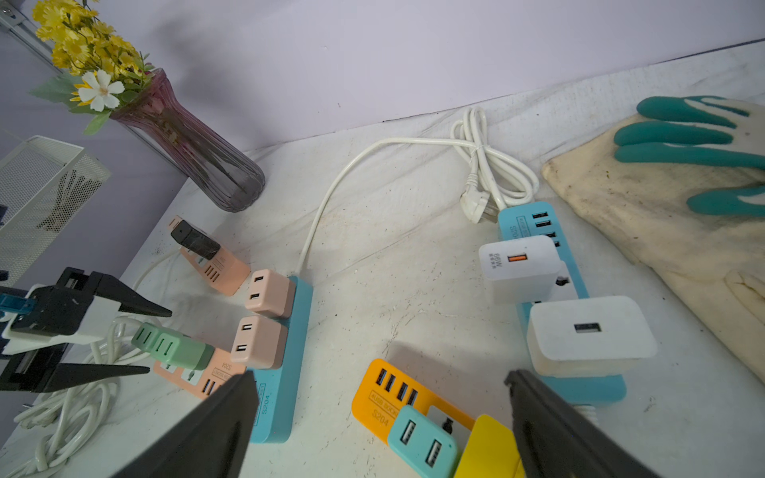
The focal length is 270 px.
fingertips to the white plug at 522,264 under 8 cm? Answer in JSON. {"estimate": false}
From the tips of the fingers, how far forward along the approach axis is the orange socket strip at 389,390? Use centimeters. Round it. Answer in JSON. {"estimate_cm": 9}
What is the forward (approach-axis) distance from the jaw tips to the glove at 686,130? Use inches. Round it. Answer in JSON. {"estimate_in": 8}
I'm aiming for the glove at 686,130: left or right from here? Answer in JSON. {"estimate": "right"}
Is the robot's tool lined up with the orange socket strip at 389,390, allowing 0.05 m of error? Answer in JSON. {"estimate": false}
